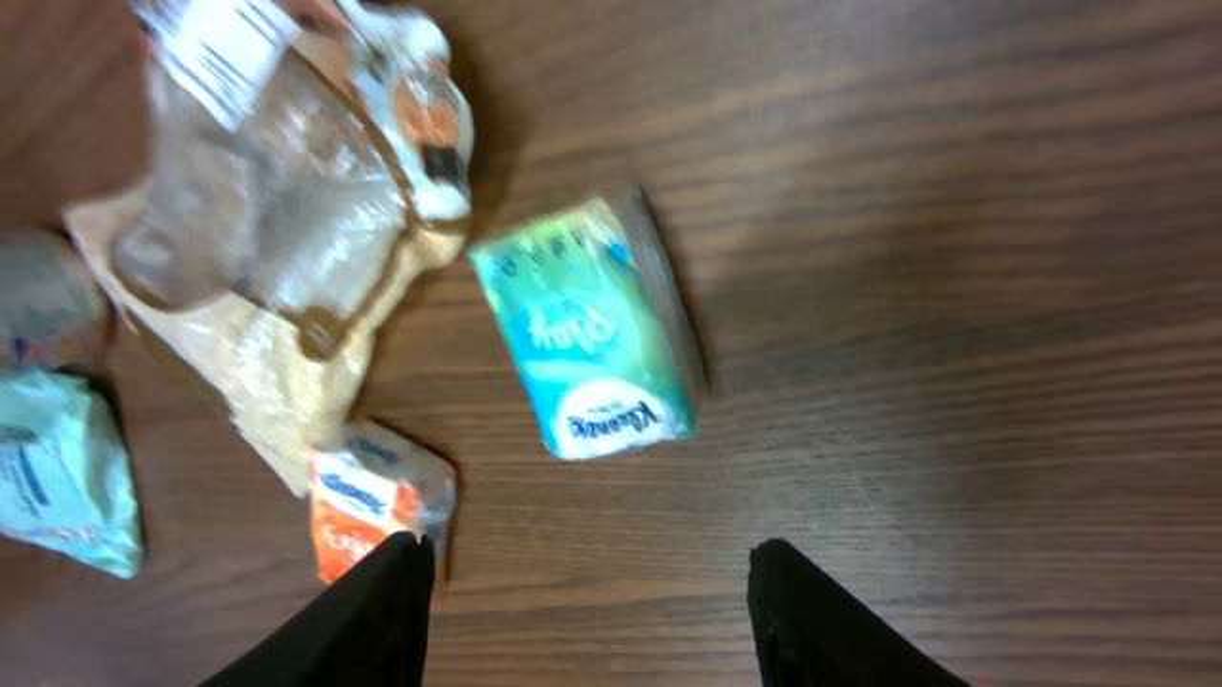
How wide does the teal tissue pack at [575, 275] measure? Roughly is fine.
It's about 0.05 meters across.

Tell me the distance from the viewpoint to the teal tissue pack at [575, 275]. Roughly is fine.
Close to 0.17 meters.

Using depth, how far is the teal tissue pack at [575, 275] from the orange packet at [379, 479]? Roughly is fine.
Just about 0.12 meters.

